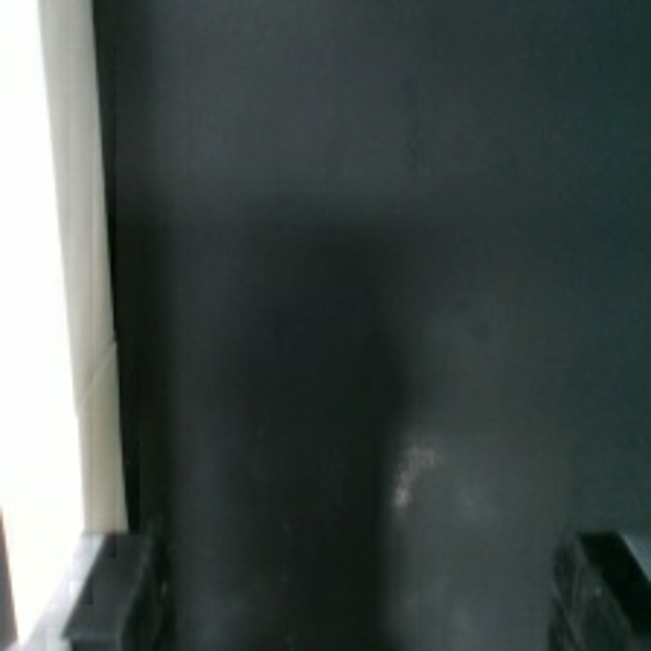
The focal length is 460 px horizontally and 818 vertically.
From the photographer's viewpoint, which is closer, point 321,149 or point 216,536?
point 321,149

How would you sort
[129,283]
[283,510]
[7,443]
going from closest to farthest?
[7,443] < [129,283] < [283,510]

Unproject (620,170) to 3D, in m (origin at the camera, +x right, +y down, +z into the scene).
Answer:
(0.093, -0.027, 0.148)

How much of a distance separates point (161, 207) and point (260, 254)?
0.030 metres

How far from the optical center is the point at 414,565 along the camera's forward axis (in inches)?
6.74

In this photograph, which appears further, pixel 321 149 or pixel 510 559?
pixel 510 559

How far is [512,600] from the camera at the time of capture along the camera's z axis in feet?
0.586

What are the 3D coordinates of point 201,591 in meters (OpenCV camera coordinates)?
(-0.046, 0.055, 0.165)

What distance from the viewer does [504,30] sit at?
0.136m

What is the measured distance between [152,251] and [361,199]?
0.064m

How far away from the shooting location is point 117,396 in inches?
5.77

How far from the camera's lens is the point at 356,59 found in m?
0.134

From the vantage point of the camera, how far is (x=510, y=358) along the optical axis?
0.158 m

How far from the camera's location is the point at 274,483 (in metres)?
0.159

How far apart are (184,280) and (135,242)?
15 millimetres

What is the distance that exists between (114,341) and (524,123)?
0.133 meters

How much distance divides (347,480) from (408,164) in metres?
0.065

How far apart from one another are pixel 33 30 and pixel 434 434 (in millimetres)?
131

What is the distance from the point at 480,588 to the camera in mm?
176

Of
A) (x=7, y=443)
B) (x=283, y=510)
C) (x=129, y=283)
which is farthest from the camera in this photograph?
(x=283, y=510)

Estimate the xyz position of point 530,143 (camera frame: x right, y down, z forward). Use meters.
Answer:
(0.062, -0.031, 0.143)

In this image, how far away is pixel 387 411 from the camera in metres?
0.157
